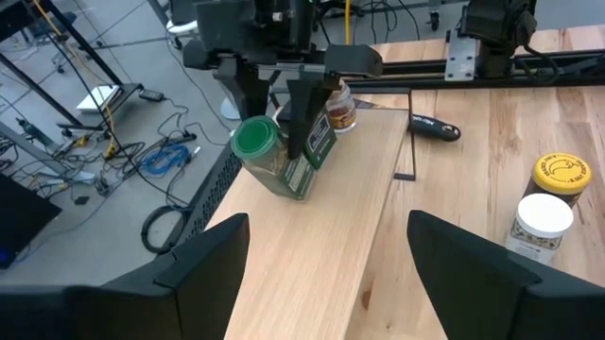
how far away is the green-lidded jar seen at <274, 158> from the camera in this shot
In m, please. Format: JSON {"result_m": 0.28}
is the spot at <213, 117> behind the spot at <326, 236> depth-wise
Format: JSON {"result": true}
Tell me the distance from the camera to the shelf seen at <321, 227>. In m, please. Format: JSON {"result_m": 0.32}
Compute the depth of the spot at <95, 110> in camera coordinates. In m, please. Format: JSON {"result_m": 2.53}
